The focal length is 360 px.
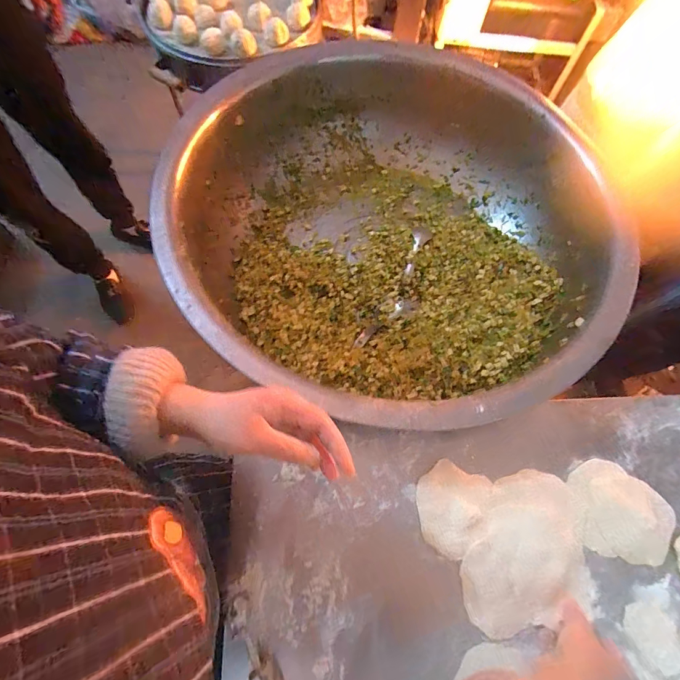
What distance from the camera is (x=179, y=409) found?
0.961 ft

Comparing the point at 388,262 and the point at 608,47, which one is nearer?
the point at 388,262

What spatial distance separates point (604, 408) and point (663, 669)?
0.299 metres

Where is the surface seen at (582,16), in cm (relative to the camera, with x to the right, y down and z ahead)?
(109.8, -146.3, 161.4)

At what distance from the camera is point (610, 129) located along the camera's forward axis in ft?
3.565

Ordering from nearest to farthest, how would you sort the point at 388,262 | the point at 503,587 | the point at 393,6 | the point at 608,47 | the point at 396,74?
1. the point at 503,587
2. the point at 388,262
3. the point at 396,74
4. the point at 608,47
5. the point at 393,6

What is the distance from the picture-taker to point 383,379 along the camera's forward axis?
0.520 metres

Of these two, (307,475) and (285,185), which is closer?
(307,475)

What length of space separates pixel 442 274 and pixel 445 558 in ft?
1.546

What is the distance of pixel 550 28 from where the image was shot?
165.8 cm

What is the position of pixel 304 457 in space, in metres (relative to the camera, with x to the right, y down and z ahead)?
(-0.030, 0.100, 0.301)

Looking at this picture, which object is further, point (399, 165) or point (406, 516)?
point (399, 165)

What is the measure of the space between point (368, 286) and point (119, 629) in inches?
23.57

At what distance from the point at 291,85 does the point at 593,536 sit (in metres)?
0.910

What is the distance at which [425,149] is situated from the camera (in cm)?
81.9

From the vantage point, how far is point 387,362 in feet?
1.807

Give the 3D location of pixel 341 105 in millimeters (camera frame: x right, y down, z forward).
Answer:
(3, -513, 780)

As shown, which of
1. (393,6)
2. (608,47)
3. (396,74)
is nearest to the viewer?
(396,74)

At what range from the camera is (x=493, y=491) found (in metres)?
0.467

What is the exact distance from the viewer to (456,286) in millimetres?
677

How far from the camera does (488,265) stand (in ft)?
2.195

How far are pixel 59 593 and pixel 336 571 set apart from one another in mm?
351

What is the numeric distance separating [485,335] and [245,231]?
48.5 cm
